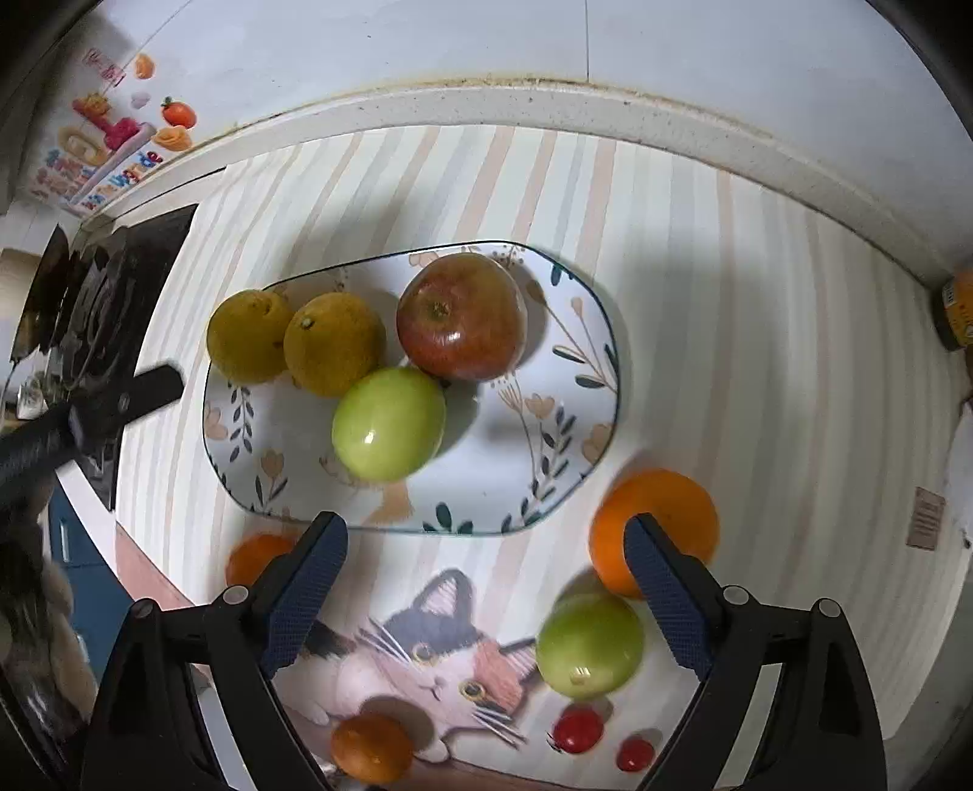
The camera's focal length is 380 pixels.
Quick check: width of the dark red apple @ (461, 319)? 60mm
Which sits further from the lens, the oval leaf-patterned plate @ (525, 435) or the dark red apple @ (461, 319)? the oval leaf-patterned plate
how far away is the green apple @ (387, 429) from the camera in this shot 163mm
Please tell me the depth of the small orange @ (248, 561) as seen from the camera. 181mm
